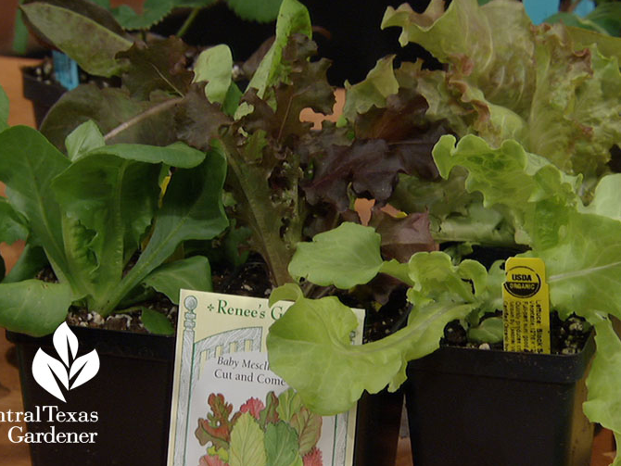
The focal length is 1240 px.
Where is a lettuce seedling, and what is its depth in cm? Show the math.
Position in the image: (244, 131)
Opposite edges: (80, 86), (413, 225)
Apparent size = √((413 − 80)² + (225 − 86)²) = 361 px
Physical size ≈ 15.8 cm
Depth = focal length × physical size / apparent size = 1240 × 15.8 / 361 = 54.3 cm
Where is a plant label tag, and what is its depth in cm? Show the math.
Position in the image: (525, 307)
Opposite edges: (525, 258), (527, 351)
Apparent size = √((527 − 525)² + (351 − 258)²) = 93 px
Physical size ≈ 3.7 cm
Depth = focal length × physical size / apparent size = 1240 × 3.7 / 93 = 49.3 cm
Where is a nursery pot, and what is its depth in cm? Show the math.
Position in the image: (40, 93)
Opposite edges: (31, 67), (47, 113)
Apparent size = √((47 − 31)² + (113 − 67)²) = 49 px
Physical size ≈ 3.2 cm
Depth = focal length × physical size / apparent size = 1240 × 3.2 / 49 = 81.0 cm
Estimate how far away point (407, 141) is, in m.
0.537
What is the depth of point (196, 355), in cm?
52.1
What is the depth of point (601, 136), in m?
0.559
